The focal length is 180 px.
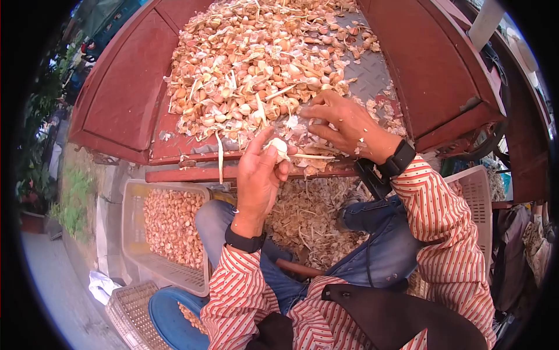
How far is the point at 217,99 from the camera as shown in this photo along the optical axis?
336 millimetres

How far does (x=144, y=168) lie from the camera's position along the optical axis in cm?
92.6

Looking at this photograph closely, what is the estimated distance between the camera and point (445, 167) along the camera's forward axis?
0.672 metres

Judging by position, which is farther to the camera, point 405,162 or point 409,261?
point 409,261

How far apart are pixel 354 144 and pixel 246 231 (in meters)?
0.194

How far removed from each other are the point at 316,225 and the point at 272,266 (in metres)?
0.268

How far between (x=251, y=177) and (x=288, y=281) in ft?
0.971

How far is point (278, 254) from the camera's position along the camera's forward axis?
1.953 ft

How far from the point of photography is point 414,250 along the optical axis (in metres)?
0.251

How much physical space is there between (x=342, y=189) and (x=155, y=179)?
2.054ft

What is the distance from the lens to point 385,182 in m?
0.233

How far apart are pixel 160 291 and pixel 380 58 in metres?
1.046

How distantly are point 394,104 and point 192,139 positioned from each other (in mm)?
461

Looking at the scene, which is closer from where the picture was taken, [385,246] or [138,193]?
[385,246]

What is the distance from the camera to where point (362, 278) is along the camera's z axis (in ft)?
0.992

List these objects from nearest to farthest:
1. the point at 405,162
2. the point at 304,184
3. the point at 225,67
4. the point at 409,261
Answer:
the point at 405,162 → the point at 409,261 → the point at 225,67 → the point at 304,184

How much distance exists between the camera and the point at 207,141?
0.343 meters

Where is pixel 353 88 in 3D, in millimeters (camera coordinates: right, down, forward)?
(141, -204, 347)

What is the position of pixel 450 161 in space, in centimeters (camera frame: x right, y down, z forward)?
(83.6, -9.7, 65.0)

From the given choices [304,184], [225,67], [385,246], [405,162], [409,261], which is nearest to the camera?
[405,162]

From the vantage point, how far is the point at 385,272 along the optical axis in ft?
0.936

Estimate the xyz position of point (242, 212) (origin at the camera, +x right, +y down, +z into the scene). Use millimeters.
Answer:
(-68, 46, 245)
